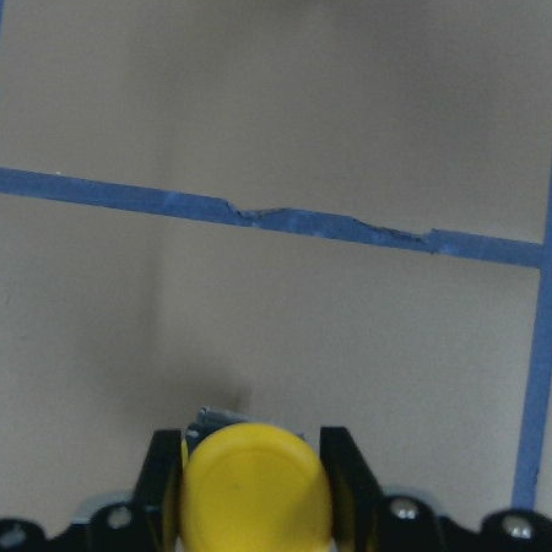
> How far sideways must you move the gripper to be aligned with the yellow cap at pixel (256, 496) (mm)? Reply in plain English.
My estimate is 1 mm right.
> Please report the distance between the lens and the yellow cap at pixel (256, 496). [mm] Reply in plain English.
Depth: 141 mm.
